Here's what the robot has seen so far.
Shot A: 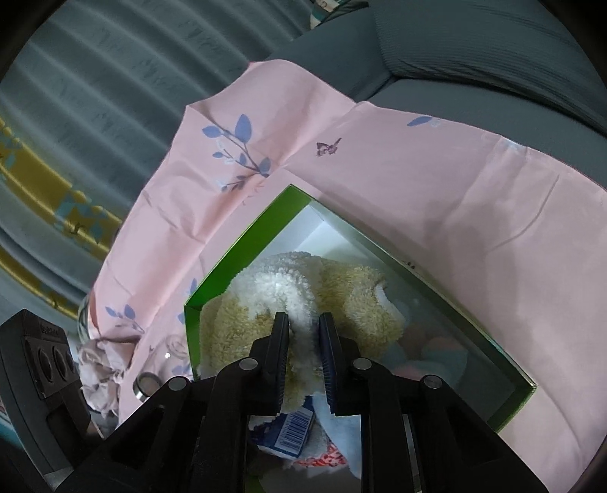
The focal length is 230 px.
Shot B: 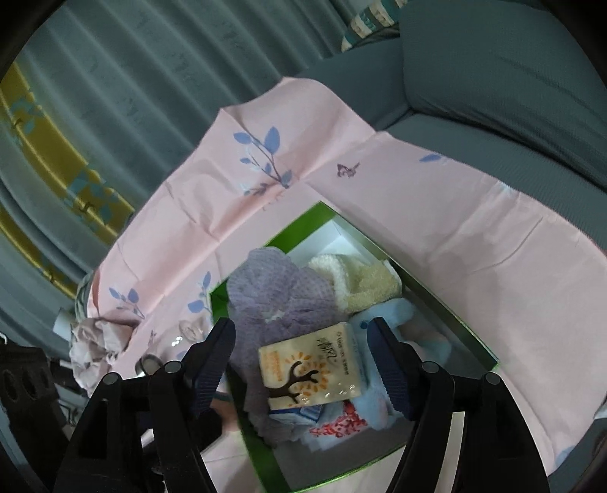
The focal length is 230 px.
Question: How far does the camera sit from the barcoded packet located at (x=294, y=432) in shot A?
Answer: Looks like 4.7 inches.

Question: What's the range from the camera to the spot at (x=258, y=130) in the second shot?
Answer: Roughly 17.9 inches.

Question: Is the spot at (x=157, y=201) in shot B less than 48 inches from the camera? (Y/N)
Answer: Y

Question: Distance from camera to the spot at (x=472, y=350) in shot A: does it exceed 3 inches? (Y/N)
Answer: Y

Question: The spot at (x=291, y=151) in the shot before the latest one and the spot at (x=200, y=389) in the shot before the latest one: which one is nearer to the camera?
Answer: The nearer one is the spot at (x=200, y=389) in the shot before the latest one.

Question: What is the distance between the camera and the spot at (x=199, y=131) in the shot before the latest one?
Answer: The camera is 16.0 inches from the spot at (x=199, y=131) in the shot before the latest one.

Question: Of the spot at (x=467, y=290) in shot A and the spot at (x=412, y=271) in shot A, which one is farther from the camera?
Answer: the spot at (x=467, y=290) in shot A

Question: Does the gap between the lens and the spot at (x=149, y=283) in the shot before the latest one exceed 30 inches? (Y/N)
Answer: N

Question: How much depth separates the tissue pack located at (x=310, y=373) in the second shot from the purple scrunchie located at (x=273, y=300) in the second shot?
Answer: by 2.4 inches

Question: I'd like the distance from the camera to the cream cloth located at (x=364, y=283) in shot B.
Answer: Roughly 7.9 inches from the viewpoint.

